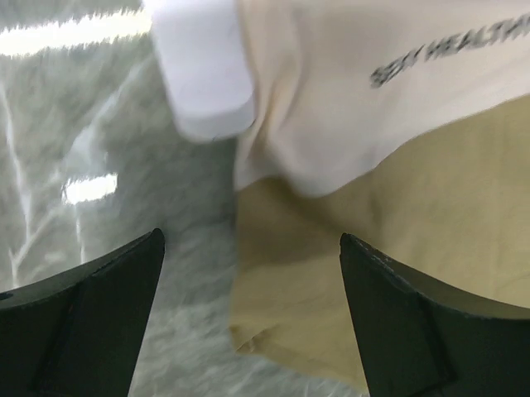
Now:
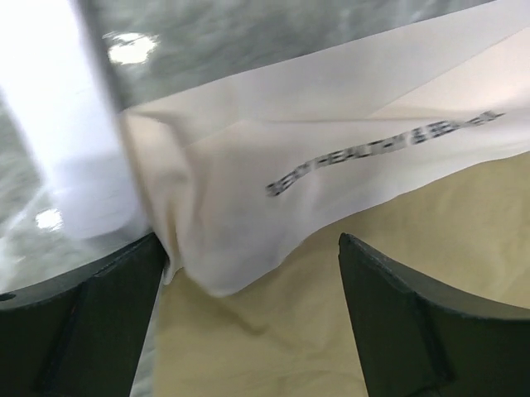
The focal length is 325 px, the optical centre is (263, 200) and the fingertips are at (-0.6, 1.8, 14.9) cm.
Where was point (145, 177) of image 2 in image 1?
[255, 50]
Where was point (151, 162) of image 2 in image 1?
[262, 31]
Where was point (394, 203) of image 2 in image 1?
[495, 113]
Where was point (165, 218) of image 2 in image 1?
[266, 103]
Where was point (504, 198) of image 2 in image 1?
out of view
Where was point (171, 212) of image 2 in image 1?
[271, 96]
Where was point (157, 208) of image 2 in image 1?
[260, 89]
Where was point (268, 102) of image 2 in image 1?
out of view
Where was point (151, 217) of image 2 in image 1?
[254, 99]
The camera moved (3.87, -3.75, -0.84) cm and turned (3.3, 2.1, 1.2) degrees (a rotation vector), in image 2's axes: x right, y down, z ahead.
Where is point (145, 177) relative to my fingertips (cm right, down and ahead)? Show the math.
Match in image 1: (255, 50)
Lens distortion: small
With the camera's turn undone = (255, 50) rotated by (-3.3, -2.1, -1.2) degrees = (241, 72)
Parallax in y = 72 - 177 = -105 px
Pixels from centre = 72 - 200 = -128 px
Depth = (focal length · move down - pixels from centre · move ahead) / parallax = (325 · (-3.75) - (-128) · (-0.84)) / (-105) = (-1218.75 - 107.52) / (-105) = -1326.27 / (-105) = 12.6 cm
Right of the camera = (x - centre x) · depth / focal length = (145 - 263) · 12.6 / 325 = -4.6 cm
Down from the camera = (y - centre y) · depth / focal length = (177 - 200) · 12.6 / 325 = -0.9 cm
From the fingertips = (right, down, depth) - fingertips = (-4.6, -0.9, 12.6) - (-0.6, 1.8, 14.9) = (-4.0, -2.7, -2.3) cm
Is that point where the fingertips would close? no
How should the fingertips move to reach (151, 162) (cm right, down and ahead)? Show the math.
Match in image 1: (262, 31)
Lens distortion: small
With the camera's turn undone = (262, 31) rotated by (-3.3, -2.1, -1.2) degrees = (247, 54)
Parallax in y = 54 - 162 = -108 px
Pixels from centre = 54 - 200 = -146 px
Depth = (focal length · move down - pixels from centre · move ahead) / parallax = (325 · (-3.75) - (-146) · (-0.84)) / (-108) = (-1218.75 - 122.64) / (-108) = -1341.39 / (-108) = 12.4 cm
Right of the camera = (x - centre x) · depth / focal length = (151 - 263) · 12.4 / 325 = -4.3 cm
Down from the camera = (y - centre y) · depth / focal length = (162 - 200) · 12.4 / 325 = -1.4 cm
From the fingertips = (right, down, depth) - fingertips = (-4.3, -1.4, 12.4) - (-0.6, 1.8, 14.9) = (-3.7, -3.2, -2.5) cm
Is that point where the fingertips would close? no
